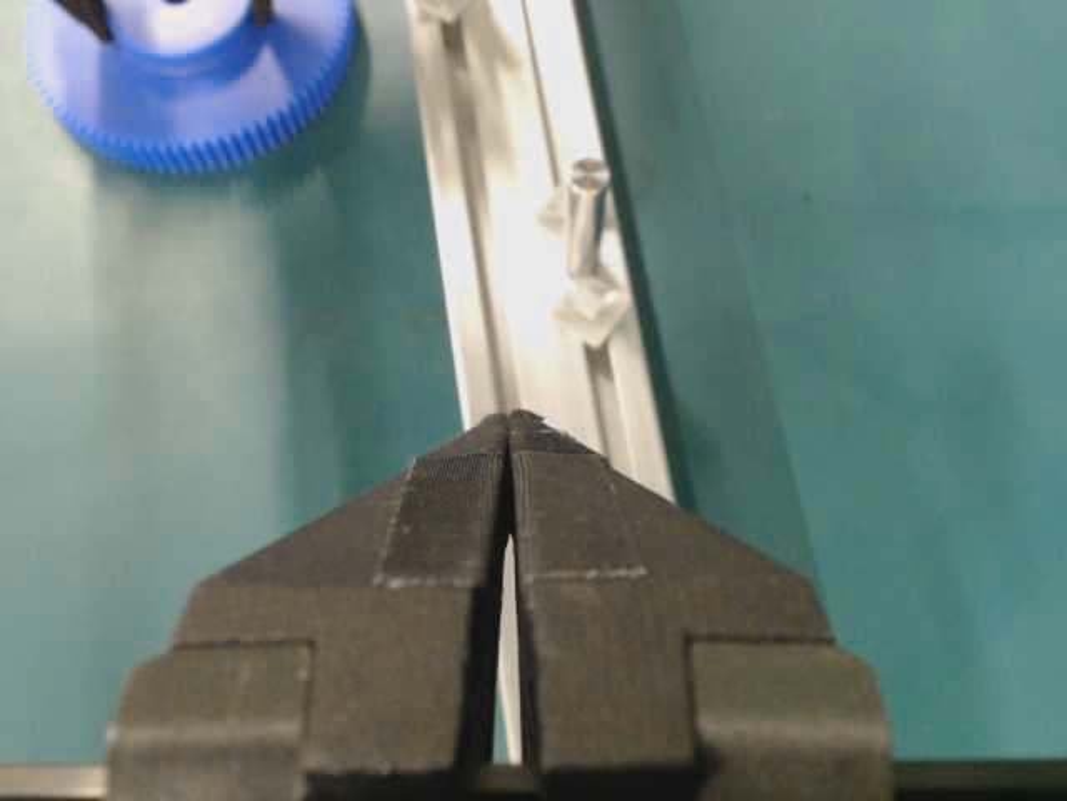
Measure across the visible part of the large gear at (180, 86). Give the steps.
True span ≈ 10.6 cm
Edge pixels: (39, 86), (337, 86)
Span in pixels = 337 − 39 = 298 px
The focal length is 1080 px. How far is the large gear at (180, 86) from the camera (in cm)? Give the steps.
Distance from the camera = focal length × true span / span in pixels = 1080 × 10.6 / 298 = 38.4 cm
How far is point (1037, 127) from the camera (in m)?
0.389
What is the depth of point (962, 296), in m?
0.367
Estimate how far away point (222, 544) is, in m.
0.343
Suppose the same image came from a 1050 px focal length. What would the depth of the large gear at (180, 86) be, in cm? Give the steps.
Distance from the camera = focal length × true span / span in pixels = 1050 × 10.6 / 298 = 37.3 cm
